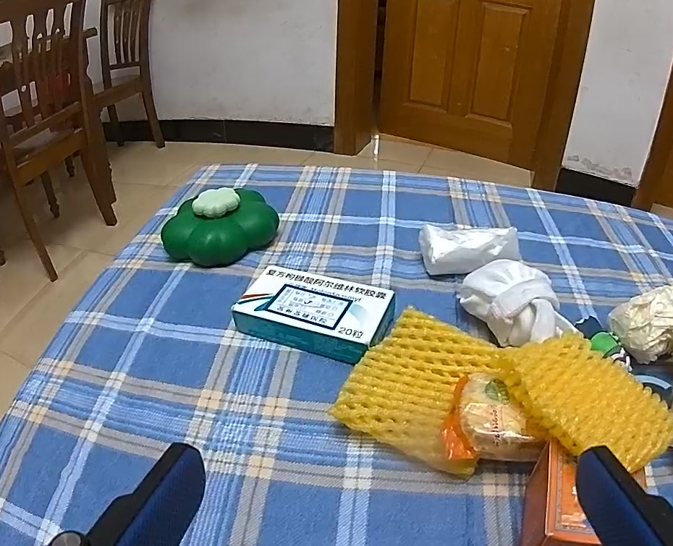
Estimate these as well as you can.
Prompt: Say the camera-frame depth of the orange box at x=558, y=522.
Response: The camera is 0.127m from the orange box at x=558, y=522.

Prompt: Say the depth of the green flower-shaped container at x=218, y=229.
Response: The camera is 0.328m from the green flower-shaped container at x=218, y=229.

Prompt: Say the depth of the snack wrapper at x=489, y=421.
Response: The camera is 0.178m from the snack wrapper at x=489, y=421.

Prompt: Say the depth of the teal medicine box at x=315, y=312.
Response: The camera is 0.260m from the teal medicine box at x=315, y=312.

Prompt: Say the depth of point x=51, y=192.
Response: The camera is 1.581m from point x=51, y=192.

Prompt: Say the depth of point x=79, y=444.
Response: The camera is 0.207m from point x=79, y=444.

